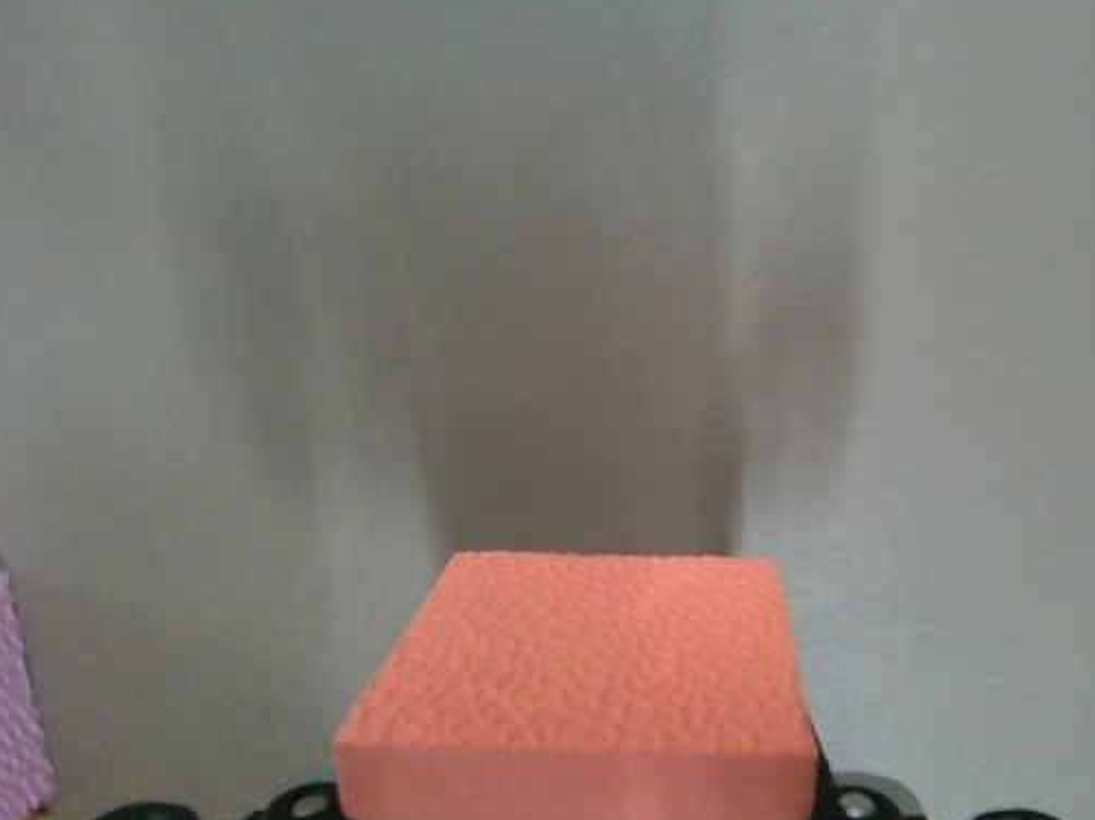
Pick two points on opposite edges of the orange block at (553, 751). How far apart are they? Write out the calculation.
True size ~ 5.9 cm
Edge pixels: (337, 751), (816, 751)
Apparent size = 816 - 337 = 479 px
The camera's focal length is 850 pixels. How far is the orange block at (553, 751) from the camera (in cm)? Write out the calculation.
Distance = focal length * true size / apparent size = 850 * 5.9 / 479 = 10.5 cm
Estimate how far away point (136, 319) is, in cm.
18.2
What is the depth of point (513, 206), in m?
0.177
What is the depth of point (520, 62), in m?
0.170
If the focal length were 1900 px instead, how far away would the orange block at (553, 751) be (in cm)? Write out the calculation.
Distance = focal length * true size / apparent size = 1900 * 5.9 / 479 = 23.4 cm
